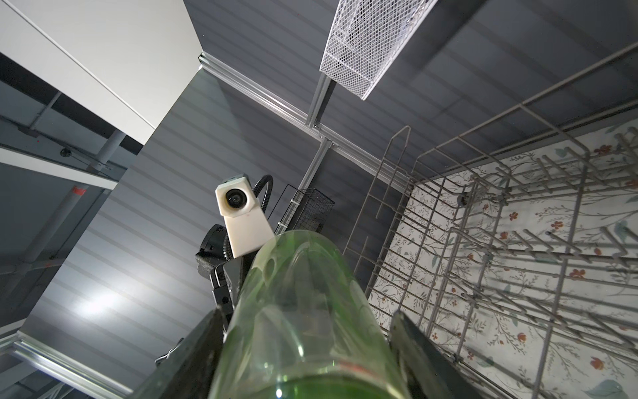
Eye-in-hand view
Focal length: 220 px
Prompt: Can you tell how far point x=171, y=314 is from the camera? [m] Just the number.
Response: 0.728

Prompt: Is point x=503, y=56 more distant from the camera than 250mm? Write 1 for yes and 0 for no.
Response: 1

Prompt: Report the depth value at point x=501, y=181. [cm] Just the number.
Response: 48.6

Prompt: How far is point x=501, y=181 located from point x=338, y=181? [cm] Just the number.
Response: 50.1

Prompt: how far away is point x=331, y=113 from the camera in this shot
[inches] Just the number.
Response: 30.4

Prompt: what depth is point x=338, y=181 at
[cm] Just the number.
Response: 88.3

